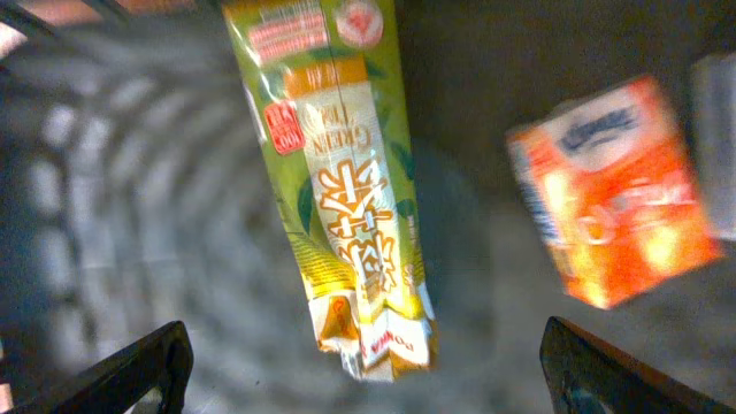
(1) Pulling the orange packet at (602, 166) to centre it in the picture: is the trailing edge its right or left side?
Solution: right
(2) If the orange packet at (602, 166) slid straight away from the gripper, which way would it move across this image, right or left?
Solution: right
